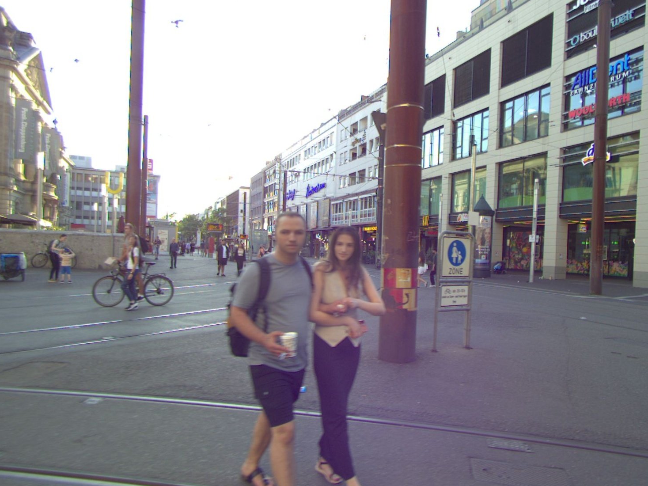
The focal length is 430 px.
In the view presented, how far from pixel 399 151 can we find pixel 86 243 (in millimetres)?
19726

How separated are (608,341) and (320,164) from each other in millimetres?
60925

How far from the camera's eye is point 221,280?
16327mm

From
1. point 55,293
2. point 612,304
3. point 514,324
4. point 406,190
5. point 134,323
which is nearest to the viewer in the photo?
point 406,190

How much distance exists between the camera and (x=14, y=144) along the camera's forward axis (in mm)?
46580

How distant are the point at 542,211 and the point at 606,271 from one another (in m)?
6.25

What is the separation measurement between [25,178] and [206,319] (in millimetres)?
53015

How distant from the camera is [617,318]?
35.9 feet

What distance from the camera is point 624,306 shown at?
43.9 ft

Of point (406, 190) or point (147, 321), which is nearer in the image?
point (406, 190)

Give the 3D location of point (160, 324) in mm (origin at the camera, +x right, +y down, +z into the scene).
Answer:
(-2955, 1410, 7914)

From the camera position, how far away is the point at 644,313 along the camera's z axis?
12.0 metres

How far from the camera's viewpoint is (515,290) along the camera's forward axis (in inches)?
683

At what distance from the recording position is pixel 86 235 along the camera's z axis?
21.0 metres

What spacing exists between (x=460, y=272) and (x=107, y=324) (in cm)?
605

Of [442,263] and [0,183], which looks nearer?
[442,263]

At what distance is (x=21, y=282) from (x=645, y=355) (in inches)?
592

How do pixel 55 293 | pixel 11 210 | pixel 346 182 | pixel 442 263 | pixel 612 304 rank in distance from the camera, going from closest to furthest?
pixel 442 263 < pixel 55 293 < pixel 612 304 < pixel 11 210 < pixel 346 182

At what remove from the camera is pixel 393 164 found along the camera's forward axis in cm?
566

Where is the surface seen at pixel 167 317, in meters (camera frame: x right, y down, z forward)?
(-3.04, 1.38, 8.48)

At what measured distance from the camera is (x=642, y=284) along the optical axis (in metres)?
22.2

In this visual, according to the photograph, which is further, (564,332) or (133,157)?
(133,157)

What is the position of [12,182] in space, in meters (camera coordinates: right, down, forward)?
(-32.70, -6.09, 46.59)
